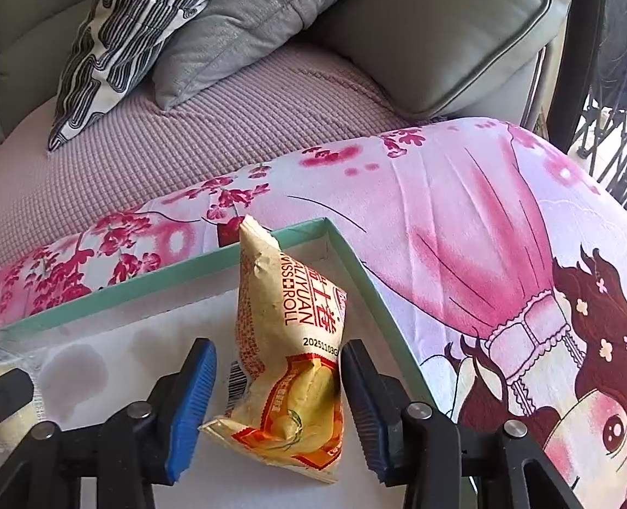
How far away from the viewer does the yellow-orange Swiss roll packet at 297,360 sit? Its depth is about 4.2 inches.
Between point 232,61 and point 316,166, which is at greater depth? Point 232,61 is further away.
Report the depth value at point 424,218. Maybe 8.1 inches.
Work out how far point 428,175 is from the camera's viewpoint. Around 9.1 inches.
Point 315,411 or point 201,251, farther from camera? Looks like point 201,251.
